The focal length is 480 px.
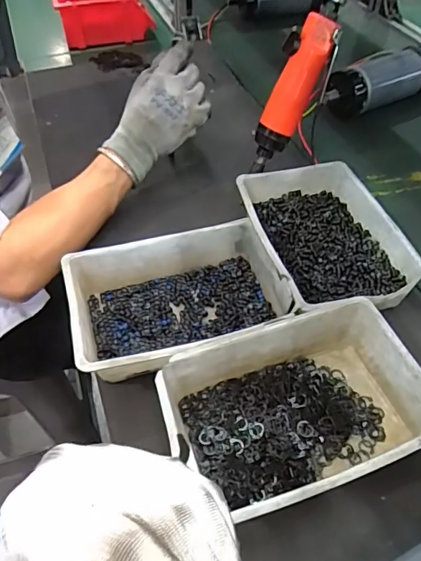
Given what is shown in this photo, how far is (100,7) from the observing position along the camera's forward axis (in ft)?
3.132

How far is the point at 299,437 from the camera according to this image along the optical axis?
39.4 centimetres

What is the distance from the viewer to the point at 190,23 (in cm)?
98.7

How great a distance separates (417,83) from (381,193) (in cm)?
28.1

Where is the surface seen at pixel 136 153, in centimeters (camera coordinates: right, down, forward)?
(-8.7, -15.0, 58.0)

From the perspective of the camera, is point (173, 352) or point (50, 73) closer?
point (173, 352)

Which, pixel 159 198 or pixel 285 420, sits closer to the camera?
pixel 285 420

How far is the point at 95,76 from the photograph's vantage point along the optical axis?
35.90 inches

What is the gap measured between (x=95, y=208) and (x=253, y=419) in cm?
29.9

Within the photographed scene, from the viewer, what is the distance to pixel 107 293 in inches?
20.27

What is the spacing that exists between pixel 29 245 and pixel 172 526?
413mm

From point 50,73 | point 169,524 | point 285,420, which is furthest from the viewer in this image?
point 50,73

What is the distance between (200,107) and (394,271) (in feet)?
0.972

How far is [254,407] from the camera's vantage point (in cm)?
41.4

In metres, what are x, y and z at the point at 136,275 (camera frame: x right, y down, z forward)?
(-0.079, -0.005, 0.518)

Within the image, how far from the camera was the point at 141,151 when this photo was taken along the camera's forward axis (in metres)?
0.585

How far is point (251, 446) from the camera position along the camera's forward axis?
1.279ft

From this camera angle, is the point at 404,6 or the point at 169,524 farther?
the point at 404,6

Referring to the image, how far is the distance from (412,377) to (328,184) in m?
0.289

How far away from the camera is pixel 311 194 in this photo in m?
0.603

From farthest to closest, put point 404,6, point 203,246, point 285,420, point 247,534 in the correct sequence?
point 404,6
point 203,246
point 285,420
point 247,534

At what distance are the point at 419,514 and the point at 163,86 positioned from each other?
1.625 feet

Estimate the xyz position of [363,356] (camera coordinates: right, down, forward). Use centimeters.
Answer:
(14.6, 7.3, 45.3)
